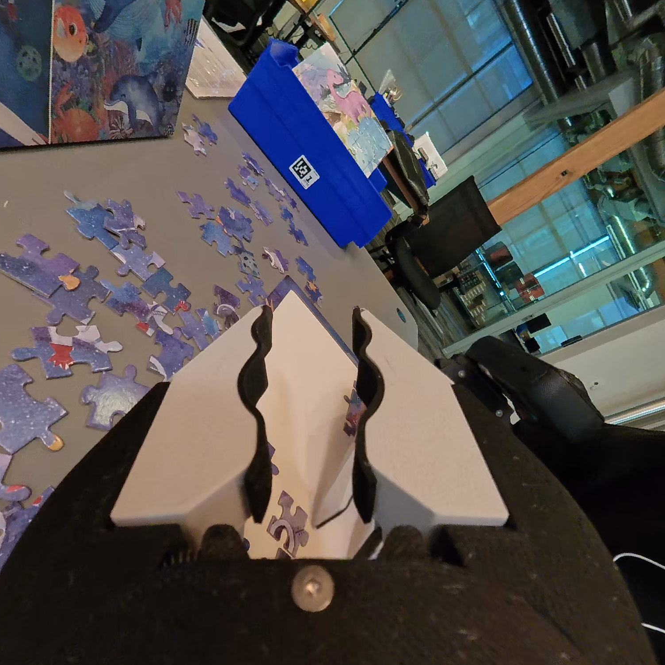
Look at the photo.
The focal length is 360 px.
How big is the depth gap between the blue bin at pixel (307, 165) and the grey tabletop at pixel (9, 178)?
Answer:
35.1 centimeters
Looking at this photo, what's the depth of the spot at pixel (413, 30)?
Answer:
508.8 centimeters
The grey tabletop at pixel (9, 178) to the puzzle tray at pixel (298, 288), how far?
Answer:
26.2 centimeters
Of the spot at pixel (124, 226) and the puzzle tray at pixel (298, 288), which lies nearer to the camera?
Answer:
the spot at pixel (124, 226)
Depth of the spot at pixel (655, 428) from the viewer?
Answer:
261.4 centimeters
which one closer to camera, the spot at pixel (445, 262) or the spot at pixel (51, 199)?
Answer:
the spot at pixel (51, 199)
